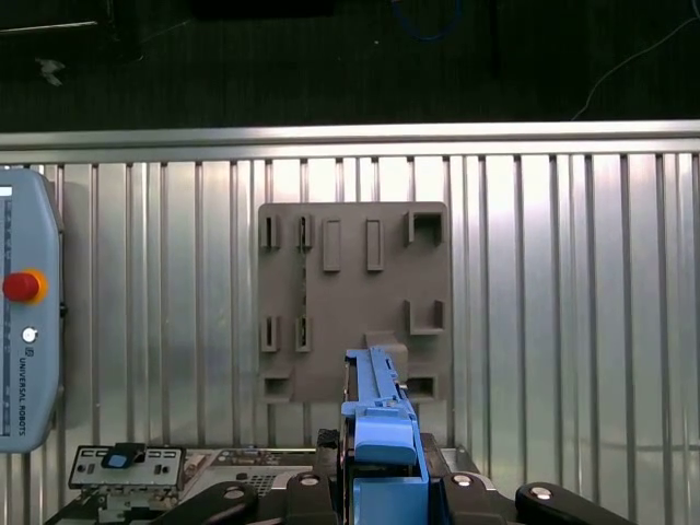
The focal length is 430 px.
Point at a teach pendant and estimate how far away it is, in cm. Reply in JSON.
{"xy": [22, 317], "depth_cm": 44.0}
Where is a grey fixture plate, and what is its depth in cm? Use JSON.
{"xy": [350, 296], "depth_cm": 46.9}
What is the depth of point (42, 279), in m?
0.438
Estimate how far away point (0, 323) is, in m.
0.444
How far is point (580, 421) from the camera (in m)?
0.478
